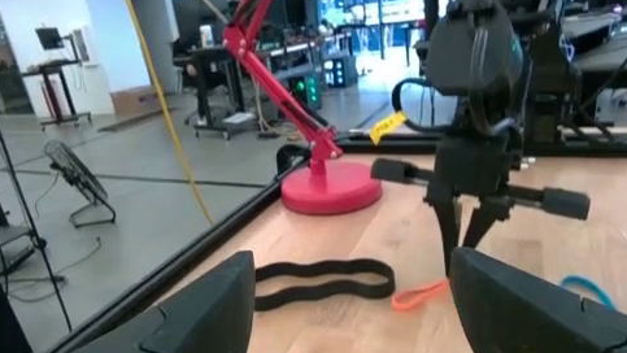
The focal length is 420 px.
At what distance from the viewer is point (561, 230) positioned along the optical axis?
0.45 meters

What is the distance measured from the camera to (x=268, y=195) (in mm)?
608

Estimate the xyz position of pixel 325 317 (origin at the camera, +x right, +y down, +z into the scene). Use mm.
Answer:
(10, 121, 357)

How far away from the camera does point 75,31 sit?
17.477 feet

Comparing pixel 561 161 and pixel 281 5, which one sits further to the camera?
pixel 281 5

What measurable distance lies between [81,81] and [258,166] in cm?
351.7

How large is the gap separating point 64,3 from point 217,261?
6.05 metres

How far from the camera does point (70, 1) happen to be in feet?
17.16

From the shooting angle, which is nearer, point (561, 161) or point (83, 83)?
point (561, 161)

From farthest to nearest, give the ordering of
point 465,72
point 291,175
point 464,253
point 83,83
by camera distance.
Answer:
point 83,83
point 291,175
point 465,72
point 464,253

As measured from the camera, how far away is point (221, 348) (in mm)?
78

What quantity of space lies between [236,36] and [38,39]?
5.90 m

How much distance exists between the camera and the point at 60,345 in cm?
33.5

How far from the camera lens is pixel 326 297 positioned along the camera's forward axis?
382 mm

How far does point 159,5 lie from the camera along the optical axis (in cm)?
521.6

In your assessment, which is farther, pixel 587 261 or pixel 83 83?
pixel 83 83

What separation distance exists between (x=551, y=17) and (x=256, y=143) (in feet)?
12.63

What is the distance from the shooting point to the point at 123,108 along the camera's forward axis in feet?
18.46

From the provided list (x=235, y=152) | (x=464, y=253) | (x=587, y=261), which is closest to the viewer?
(x=464, y=253)

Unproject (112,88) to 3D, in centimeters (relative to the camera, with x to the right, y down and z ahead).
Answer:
(-266.7, -115.8, 556.4)

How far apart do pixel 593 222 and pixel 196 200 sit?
2638mm

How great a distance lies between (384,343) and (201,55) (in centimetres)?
406.6

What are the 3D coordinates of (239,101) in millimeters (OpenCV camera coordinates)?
(-863, -865, 4921)
